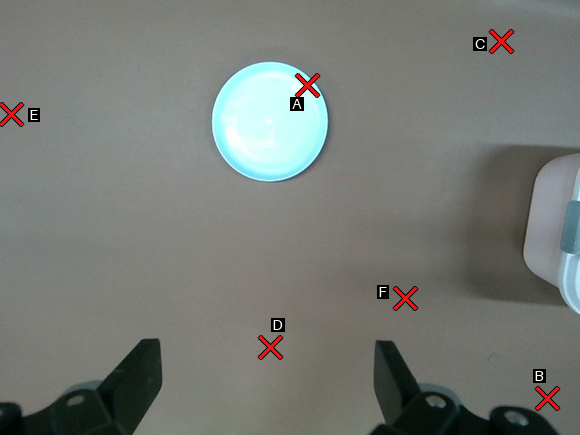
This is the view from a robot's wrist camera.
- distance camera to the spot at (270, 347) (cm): 64.2
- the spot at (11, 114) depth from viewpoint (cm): 62.0
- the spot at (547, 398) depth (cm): 62.1
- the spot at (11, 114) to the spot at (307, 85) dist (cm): 50.8
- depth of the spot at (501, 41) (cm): 55.7
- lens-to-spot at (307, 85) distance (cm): 57.0
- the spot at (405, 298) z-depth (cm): 61.6
